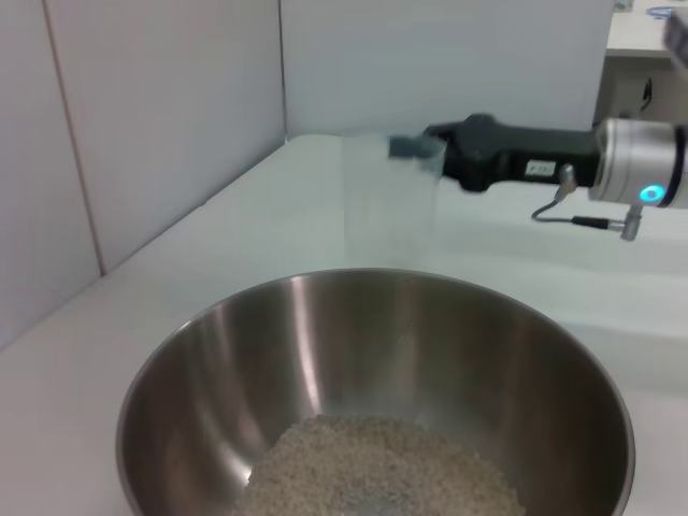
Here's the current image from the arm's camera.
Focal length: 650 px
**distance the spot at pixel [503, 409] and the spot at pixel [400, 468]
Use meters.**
0.07m.

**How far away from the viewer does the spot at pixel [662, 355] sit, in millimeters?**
458mm.

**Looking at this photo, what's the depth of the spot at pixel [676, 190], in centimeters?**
42cm.

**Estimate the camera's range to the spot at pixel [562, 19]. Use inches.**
30in.

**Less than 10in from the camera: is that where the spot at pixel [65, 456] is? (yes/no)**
No.

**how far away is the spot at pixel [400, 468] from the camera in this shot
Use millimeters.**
368mm.

